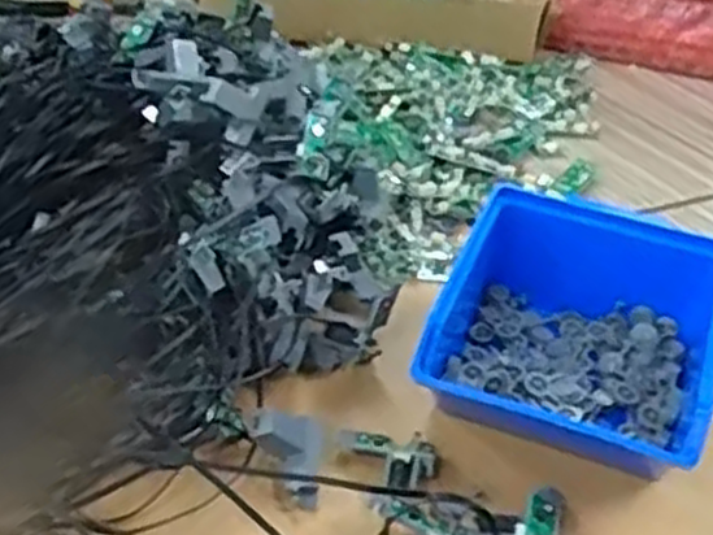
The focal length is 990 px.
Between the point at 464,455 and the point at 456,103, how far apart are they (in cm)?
32.4

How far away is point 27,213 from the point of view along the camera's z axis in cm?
45.5

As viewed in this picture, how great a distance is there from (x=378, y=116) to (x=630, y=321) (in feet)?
0.77

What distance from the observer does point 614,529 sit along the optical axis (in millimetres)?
407

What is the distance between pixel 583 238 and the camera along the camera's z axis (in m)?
0.49

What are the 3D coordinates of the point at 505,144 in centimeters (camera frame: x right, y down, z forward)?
(9.8, -8.1, 65.6)

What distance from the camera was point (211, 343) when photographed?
0.43 meters

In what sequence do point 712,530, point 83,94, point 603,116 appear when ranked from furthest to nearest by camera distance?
1. point 603,116
2. point 83,94
3. point 712,530

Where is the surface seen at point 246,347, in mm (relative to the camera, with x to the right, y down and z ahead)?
(-48, 35, 432)

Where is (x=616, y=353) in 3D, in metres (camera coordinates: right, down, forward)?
(0.124, 0.041, 0.479)

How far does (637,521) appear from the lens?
0.41 meters

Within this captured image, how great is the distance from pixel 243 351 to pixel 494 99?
13.77 inches

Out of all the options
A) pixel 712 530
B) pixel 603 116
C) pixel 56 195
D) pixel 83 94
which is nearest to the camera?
pixel 712 530

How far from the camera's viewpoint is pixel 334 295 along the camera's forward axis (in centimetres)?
49.5

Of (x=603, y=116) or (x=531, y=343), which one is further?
(x=603, y=116)

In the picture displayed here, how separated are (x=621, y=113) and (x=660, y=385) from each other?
305 mm

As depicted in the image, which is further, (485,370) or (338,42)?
(338,42)

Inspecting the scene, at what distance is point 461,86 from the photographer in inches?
27.88

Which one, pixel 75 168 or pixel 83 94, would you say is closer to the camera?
pixel 75 168

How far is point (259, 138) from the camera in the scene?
1.685 feet

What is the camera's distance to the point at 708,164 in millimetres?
669

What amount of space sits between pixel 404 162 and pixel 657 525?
0.900 ft

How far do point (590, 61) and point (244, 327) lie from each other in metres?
0.45
